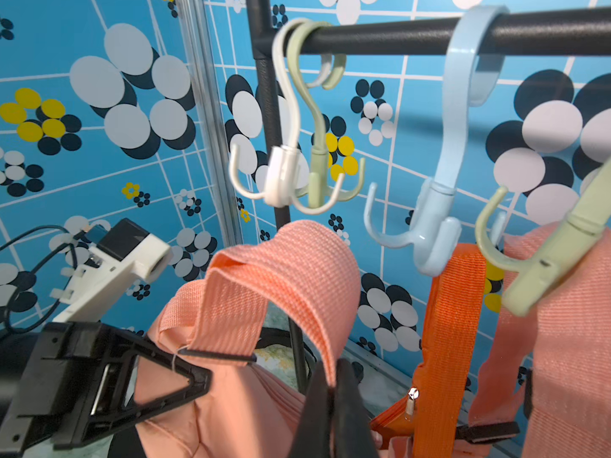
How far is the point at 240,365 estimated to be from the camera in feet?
0.73

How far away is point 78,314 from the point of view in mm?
226

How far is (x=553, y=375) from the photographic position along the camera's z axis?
0.450 feet

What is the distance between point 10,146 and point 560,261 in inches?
26.26

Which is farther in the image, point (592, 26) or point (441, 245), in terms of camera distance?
point (441, 245)

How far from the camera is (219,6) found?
53.7 cm

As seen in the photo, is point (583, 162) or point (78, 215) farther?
point (78, 215)

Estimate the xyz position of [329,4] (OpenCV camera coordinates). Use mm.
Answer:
(37, -316, 410)

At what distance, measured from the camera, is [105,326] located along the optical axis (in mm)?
207

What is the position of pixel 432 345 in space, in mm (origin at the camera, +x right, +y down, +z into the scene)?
(96, 81, 213)

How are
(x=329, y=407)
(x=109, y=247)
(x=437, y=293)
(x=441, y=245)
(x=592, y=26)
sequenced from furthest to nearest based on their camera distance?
(x=109, y=247), (x=437, y=293), (x=441, y=245), (x=592, y=26), (x=329, y=407)

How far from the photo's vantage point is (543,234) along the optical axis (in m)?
0.15

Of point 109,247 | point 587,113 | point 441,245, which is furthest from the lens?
point 587,113

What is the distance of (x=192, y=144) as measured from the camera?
665mm

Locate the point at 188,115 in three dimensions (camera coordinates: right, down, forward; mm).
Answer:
(-258, -238, 638)

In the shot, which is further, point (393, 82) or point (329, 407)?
point (393, 82)

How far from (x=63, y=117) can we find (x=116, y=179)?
124 millimetres

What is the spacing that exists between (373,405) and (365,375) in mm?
60

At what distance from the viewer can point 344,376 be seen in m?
0.08

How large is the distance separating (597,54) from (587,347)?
11.9 centimetres

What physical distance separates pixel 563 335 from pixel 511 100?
11.70 inches

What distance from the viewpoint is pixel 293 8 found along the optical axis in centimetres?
44.8

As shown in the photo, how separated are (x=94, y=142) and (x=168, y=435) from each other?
0.50 m
